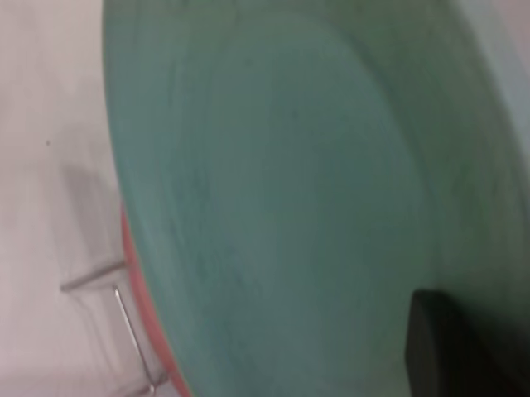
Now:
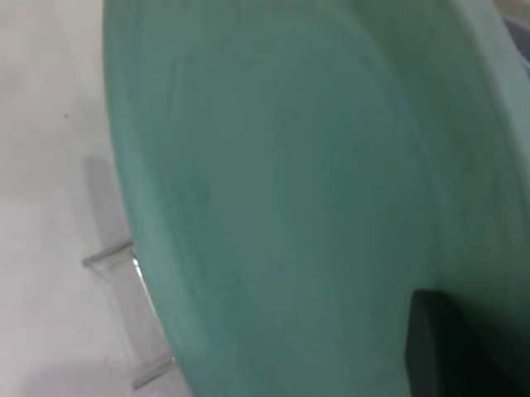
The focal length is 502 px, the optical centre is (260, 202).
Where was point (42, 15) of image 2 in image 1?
[31, 43]
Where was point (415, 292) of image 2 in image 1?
on the gripper
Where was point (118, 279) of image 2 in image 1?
[97, 304]
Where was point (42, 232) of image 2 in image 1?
[24, 257]
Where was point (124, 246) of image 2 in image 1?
[106, 270]
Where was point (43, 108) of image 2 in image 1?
[29, 135]
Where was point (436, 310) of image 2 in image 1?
on the gripper
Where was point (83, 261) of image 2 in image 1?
[62, 287]
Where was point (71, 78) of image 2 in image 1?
[58, 106]
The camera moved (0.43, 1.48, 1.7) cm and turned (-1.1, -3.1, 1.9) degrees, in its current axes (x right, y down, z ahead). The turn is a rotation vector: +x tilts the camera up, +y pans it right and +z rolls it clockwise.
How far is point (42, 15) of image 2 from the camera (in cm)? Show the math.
In image 1: (31, 43)
Lens distortion: small
Without the rotation = (31, 43) rotated by (1.1, 3.1, -1.9) degrees = (57, 43)
Disparity in y = 43 - 15 = 28 px
Pixels from centre = 43 - 202 = -159 px
Depth = (focal length · move down - pixels from centre · move ahead) / disparity = (502 · 1.48 - (-159) · 1.7) / 28 = (742.96 - (-270.3)) / 28 = 1013.26 / 28 = 36.2 cm
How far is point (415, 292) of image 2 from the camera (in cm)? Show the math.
In image 1: it moves with the camera, so can't triangulate
Depth by eye ≈ 12.7 cm
